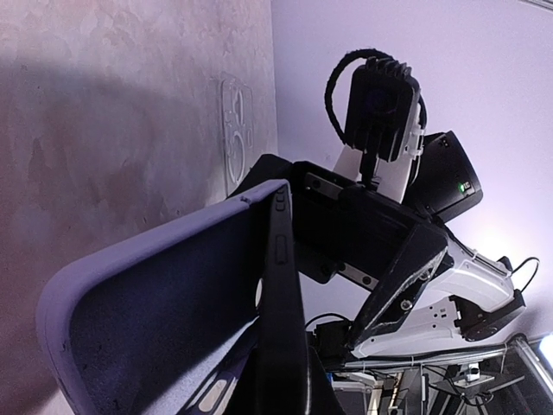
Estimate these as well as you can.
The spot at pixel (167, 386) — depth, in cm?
The camera is 8.1 centimetres from the spot at pixel (167, 386).
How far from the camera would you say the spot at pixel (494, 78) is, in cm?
55.3 centimetres or so.
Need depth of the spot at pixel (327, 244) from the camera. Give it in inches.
7.8 inches, roughly.
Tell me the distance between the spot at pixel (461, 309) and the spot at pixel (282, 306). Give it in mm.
My estimate is 490 millimetres.
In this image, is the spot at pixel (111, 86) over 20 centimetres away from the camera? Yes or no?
No
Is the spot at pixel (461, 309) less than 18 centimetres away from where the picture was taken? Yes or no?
No
